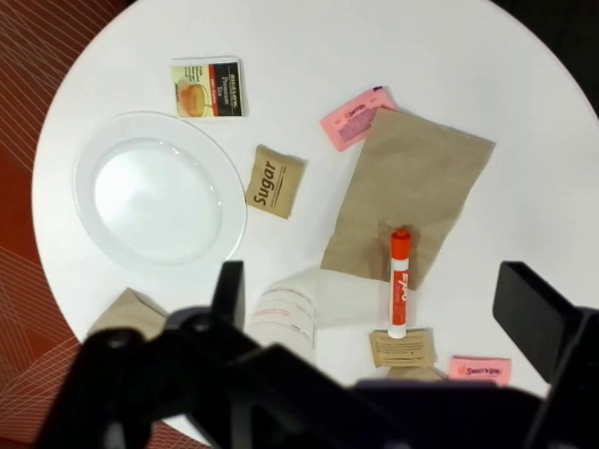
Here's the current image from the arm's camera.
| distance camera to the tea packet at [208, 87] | 41.5 cm. |
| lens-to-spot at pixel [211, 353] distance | 10.3 cm. |
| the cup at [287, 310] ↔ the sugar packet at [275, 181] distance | 12.3 cm. |
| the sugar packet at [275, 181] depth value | 44.4 cm. |
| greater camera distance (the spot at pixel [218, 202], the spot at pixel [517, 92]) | The spot at pixel [218, 202]. |
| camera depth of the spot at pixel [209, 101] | 41.9 cm. |
